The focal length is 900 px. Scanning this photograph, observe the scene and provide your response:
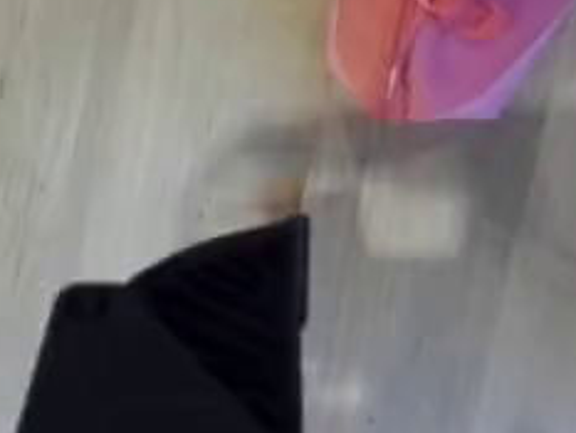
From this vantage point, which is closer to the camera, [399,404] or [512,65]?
[512,65]

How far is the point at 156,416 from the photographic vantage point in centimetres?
12.9

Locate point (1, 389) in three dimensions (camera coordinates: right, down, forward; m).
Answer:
(-0.129, 0.078, 0.411)

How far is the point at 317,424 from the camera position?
1.260 feet

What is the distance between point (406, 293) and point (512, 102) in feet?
0.298

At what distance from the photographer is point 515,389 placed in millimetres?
371

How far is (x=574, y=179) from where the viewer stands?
0.367 m

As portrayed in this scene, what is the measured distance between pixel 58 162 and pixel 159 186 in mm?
49

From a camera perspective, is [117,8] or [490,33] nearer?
[490,33]

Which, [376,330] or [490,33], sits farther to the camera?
[376,330]

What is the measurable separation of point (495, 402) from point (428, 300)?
0.162 ft

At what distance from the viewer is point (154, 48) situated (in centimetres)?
39.7

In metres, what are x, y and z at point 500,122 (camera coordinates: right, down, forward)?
(0.089, -0.039, 0.372)

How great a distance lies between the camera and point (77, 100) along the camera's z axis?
40.4 centimetres

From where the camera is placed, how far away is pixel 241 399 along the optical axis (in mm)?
133

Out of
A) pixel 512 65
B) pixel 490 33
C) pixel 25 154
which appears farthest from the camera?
pixel 25 154

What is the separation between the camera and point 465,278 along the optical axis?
0.374 m

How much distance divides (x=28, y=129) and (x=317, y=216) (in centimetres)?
13.7

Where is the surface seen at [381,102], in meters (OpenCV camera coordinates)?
(0.036, -0.044, 0.343)

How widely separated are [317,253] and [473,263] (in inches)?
2.58

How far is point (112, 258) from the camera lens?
401mm

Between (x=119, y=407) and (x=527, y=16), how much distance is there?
0.806 ft

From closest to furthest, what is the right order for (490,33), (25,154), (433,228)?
1. (490,33)
2. (433,228)
3. (25,154)
